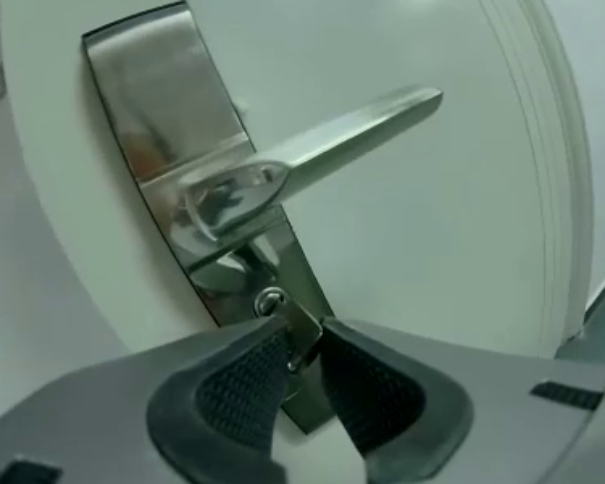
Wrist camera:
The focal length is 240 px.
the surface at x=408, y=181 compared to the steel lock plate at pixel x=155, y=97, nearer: the steel lock plate at pixel x=155, y=97
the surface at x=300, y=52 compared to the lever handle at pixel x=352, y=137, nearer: the lever handle at pixel x=352, y=137
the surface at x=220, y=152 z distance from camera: 12 cm
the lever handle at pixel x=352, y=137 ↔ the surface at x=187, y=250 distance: 10 cm
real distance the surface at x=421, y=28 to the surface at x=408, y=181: 17 cm
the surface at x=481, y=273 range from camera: 27 cm
